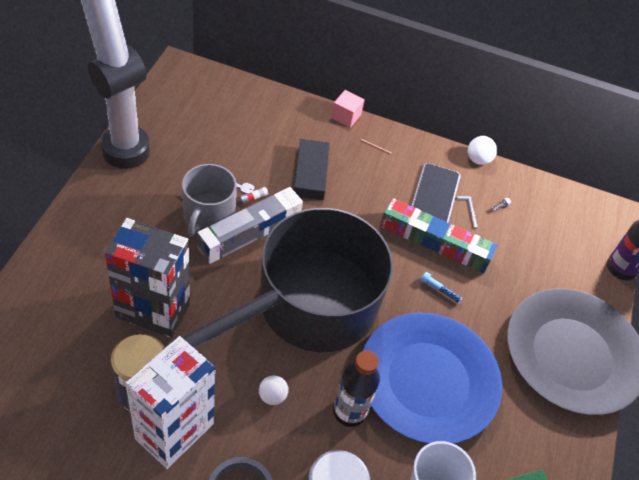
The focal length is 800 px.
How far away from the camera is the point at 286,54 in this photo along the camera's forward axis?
1.731m

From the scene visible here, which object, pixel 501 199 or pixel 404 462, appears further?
pixel 501 199

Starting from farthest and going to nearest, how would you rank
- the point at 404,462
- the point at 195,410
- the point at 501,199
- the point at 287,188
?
1. the point at 501,199
2. the point at 287,188
3. the point at 404,462
4. the point at 195,410

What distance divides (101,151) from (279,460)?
652 millimetres

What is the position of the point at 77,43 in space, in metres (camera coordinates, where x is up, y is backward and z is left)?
(0.672, -2.747, 0.830)

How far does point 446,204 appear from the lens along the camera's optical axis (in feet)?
4.761

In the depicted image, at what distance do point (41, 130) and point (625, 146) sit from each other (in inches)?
68.22

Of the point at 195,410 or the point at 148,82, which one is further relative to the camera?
the point at 148,82

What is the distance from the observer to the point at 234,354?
4.043 ft

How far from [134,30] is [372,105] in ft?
4.540

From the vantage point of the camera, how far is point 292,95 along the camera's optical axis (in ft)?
5.193

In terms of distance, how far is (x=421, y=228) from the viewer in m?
1.369

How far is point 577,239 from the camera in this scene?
1449mm

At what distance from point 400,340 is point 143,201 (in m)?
0.502

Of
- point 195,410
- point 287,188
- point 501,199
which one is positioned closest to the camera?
point 195,410

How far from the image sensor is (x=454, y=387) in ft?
4.063

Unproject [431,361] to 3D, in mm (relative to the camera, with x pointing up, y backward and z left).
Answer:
(-191, -1261, -177)

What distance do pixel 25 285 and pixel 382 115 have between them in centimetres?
86.1

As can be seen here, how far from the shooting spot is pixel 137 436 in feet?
3.662

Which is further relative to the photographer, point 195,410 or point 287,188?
point 287,188

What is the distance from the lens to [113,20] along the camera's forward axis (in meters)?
1.216

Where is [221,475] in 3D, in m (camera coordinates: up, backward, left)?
(-0.327, -1.114, 0.137)

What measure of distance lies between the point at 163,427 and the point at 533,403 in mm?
580
